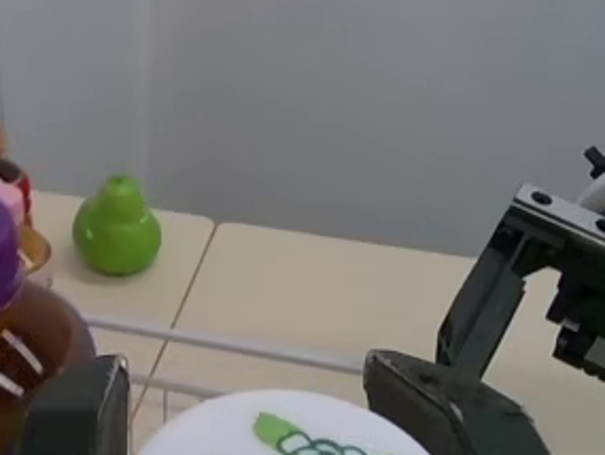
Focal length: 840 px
i need the depth for the point at (531, 445)
No need to be exact. Use a full sentence.
The distance from the camera to the point at (531, 445) is 78 mm.
camera to the point at (306, 449) distance pls
No need to be exact. Use a full sentence.
Measured from the camera, the point at (306, 449) is 77 mm away.
Please tell me the depth of the point at (75, 279) as seen from the camera. No need to be exact. Use a full sentence.
In camera coordinates, the point at (75, 279) has a depth of 635 mm.
